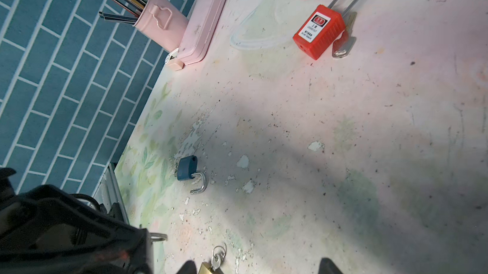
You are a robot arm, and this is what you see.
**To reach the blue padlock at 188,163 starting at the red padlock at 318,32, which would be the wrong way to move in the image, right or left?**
Right.

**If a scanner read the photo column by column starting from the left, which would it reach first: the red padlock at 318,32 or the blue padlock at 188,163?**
The blue padlock.

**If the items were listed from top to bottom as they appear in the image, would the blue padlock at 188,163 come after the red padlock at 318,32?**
Yes.

